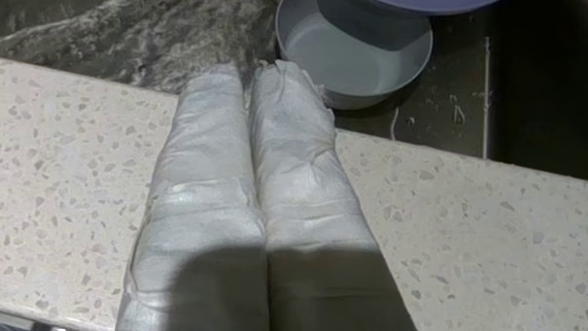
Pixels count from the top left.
Which is farther away in this picture, the spot at (3, 282) or the spot at (310, 36)? -> spot at (310, 36)
At what distance from the camera does the point at pixel (353, 55) appear? (Unit: cm) Digits only. -> 51.5
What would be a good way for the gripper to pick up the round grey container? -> Pinch it by the rim.
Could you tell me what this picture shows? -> Two gripper fingers wrapped in white material reach over a speckled pale countertop toward a wet, dark sink area holding a grey bowl, with part of a purplish item at the top edge.
